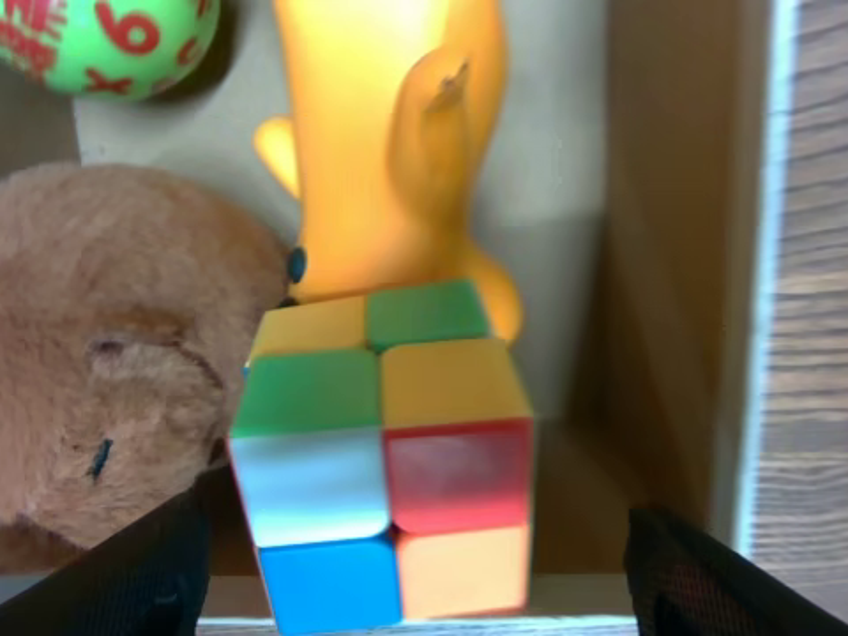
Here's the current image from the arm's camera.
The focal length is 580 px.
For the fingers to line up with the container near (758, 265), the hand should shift 5.9 cm right.
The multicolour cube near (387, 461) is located 1.3 cm from the end effector's fingertips.
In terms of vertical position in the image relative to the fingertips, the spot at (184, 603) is further down.
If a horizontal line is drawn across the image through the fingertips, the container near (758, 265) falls above it.
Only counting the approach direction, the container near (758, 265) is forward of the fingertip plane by 2.2 cm.
